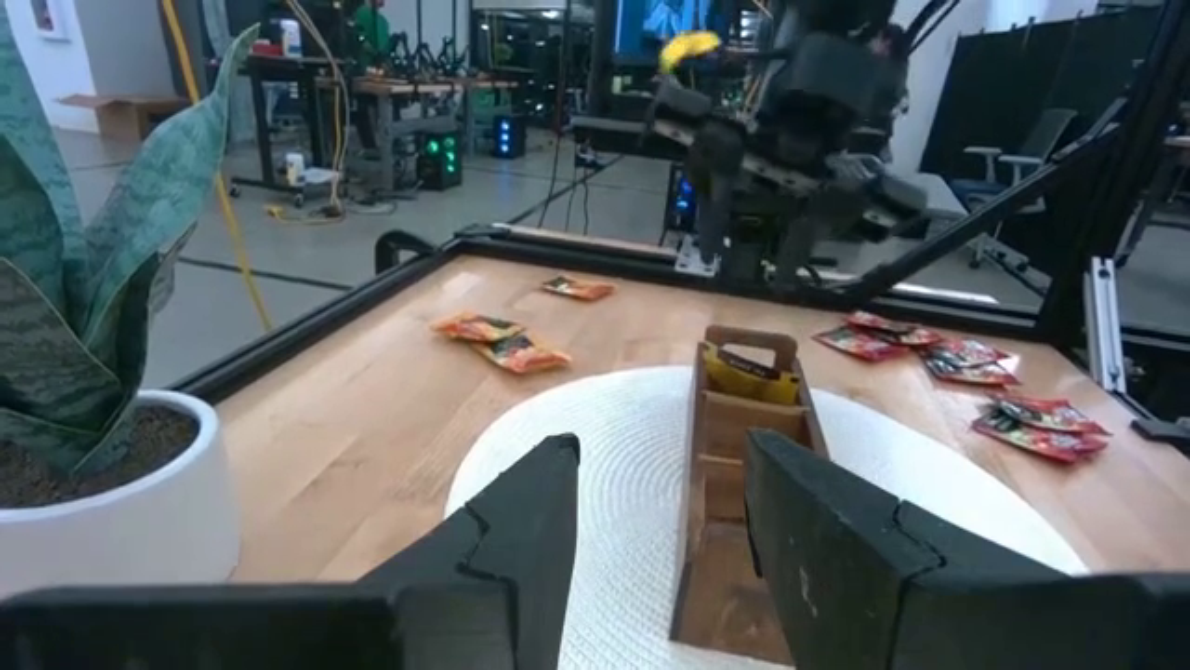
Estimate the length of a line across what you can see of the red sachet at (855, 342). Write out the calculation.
Physical size ≈ 7.0 cm
Opposite edges: (826, 332), (894, 357)
Size in pixels = √((894 − 826)² + (357 − 332)²) = 72 px
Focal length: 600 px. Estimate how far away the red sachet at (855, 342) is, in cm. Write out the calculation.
Depth = focal length × physical size ÷ size in pixels = 600 × 7.0 ÷ 72 = 58.3 cm
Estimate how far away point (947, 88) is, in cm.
386.5
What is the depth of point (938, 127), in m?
3.905
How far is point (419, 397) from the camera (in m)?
0.461
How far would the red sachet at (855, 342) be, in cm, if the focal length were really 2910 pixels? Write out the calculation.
Depth = focal length × physical size ÷ size in pixels = 2910 × 7.0 ÷ 72 = 282.9 cm
